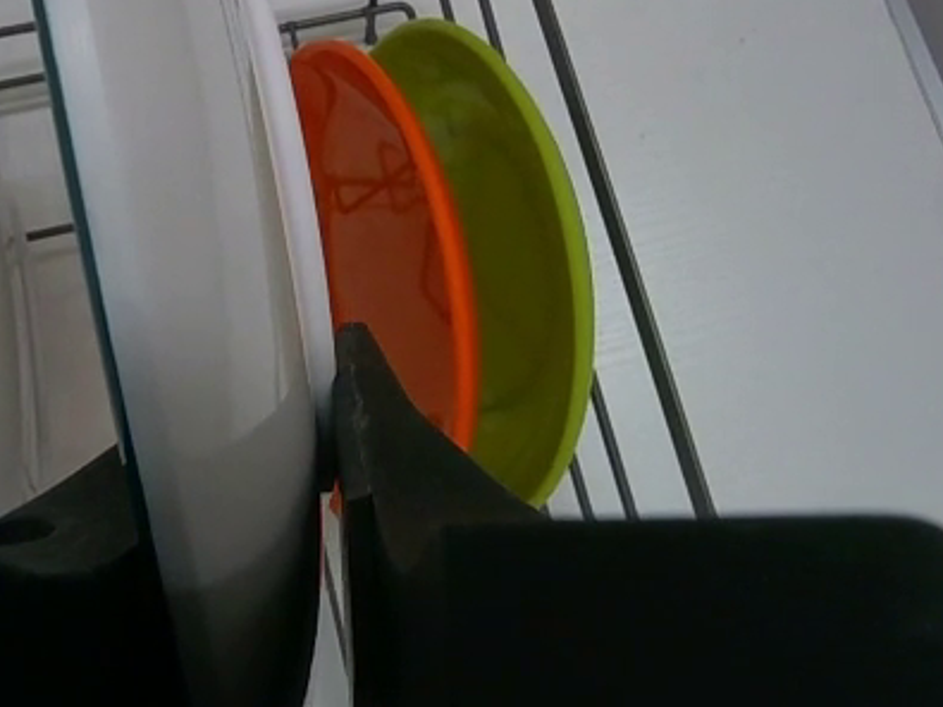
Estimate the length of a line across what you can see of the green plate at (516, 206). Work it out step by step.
Real size ≈ 12.0 cm
Opposite edges: (450, 26), (561, 475)
Size in the image = √((561 - 450)² + (475 - 26)²) = 463 px
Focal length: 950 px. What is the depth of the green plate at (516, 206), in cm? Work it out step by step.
Distance from the camera = focal length · real size / size in the image = 950 · 12.0 / 463 = 24.6 cm
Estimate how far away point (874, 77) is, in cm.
39.0
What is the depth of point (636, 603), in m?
0.032
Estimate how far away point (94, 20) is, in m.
0.071
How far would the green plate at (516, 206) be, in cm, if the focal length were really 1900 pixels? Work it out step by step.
Distance from the camera = focal length · real size / size in the image = 1900 · 12.0 / 463 = 49.2 cm
